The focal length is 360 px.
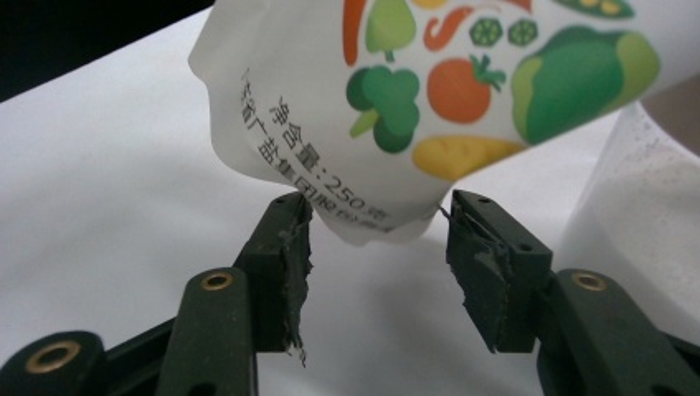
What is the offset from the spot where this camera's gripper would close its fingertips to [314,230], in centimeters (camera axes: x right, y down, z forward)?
(-2.5, 0.8, 5.4)

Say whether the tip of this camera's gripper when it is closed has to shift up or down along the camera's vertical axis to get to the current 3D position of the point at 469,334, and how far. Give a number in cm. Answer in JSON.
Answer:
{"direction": "down", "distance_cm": 4.1}

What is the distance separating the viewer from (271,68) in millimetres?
82

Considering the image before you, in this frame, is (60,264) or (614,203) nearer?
(614,203)

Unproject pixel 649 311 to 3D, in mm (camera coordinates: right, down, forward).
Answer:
(77, 29, 91)

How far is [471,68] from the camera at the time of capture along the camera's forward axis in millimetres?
63

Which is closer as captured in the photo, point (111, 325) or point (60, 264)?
point (111, 325)

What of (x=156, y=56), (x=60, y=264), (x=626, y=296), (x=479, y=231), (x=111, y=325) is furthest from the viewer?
(x=156, y=56)

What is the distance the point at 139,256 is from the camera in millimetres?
165

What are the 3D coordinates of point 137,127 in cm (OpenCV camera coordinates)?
(-14.6, -4.8, 24.7)

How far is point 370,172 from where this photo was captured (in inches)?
3.13

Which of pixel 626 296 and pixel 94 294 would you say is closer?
pixel 626 296

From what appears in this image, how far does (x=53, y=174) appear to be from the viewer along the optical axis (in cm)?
21.8

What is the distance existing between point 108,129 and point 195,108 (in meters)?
0.061

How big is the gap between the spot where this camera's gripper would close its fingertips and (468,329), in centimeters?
5.4

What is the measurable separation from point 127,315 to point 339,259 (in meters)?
0.088

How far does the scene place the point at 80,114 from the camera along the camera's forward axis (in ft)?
0.883

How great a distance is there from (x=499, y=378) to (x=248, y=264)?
3.62 inches

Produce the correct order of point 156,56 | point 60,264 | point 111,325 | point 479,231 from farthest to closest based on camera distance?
point 156,56
point 60,264
point 111,325
point 479,231

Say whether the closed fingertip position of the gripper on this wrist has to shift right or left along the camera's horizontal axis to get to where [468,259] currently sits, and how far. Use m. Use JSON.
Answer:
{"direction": "right", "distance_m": 0.021}

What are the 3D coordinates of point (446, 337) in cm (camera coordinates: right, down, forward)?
(3.4, 4.9, 12.6)

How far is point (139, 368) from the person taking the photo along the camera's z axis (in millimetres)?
62

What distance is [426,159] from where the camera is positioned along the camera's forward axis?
7.3cm

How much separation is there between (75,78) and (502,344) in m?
0.394

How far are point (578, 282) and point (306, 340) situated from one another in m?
0.093

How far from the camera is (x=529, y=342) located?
7.5 centimetres
